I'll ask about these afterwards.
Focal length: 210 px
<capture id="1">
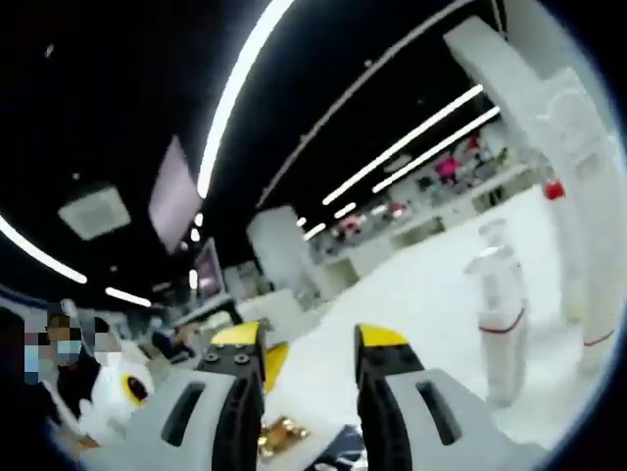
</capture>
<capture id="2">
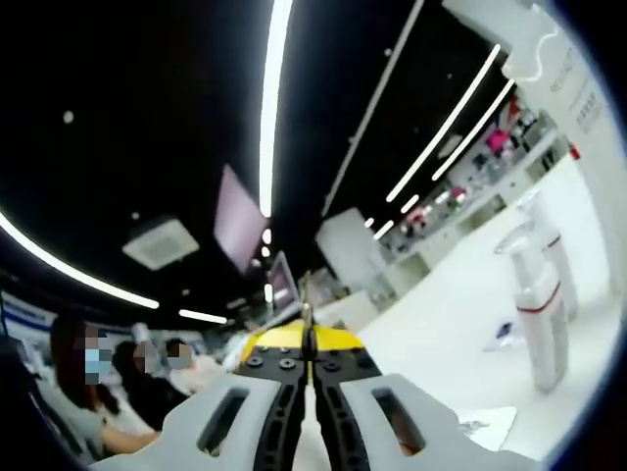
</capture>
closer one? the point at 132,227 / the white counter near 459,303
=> white counter near 459,303
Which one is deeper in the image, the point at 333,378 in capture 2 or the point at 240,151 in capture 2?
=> point at 240,151 in capture 2
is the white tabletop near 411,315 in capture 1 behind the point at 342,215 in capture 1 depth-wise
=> Nope
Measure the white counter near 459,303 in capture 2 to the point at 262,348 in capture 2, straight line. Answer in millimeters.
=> 396
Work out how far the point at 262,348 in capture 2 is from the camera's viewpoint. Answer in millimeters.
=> 79
